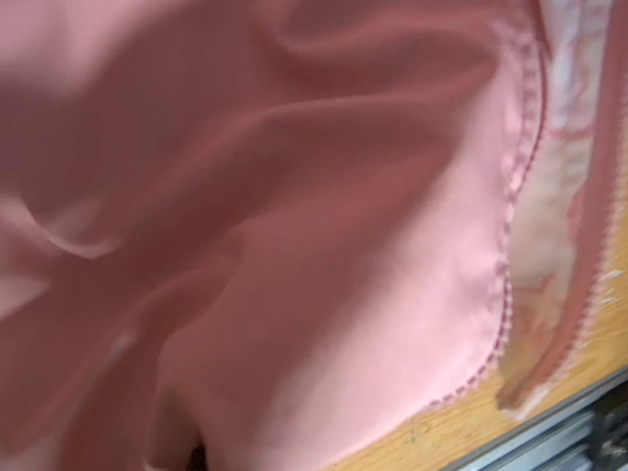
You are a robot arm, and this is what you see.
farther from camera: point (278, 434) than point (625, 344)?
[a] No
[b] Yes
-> a
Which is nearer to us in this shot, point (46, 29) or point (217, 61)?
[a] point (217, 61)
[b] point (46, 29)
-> b
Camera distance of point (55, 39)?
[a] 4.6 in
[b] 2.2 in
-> a
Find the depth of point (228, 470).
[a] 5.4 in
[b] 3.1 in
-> b
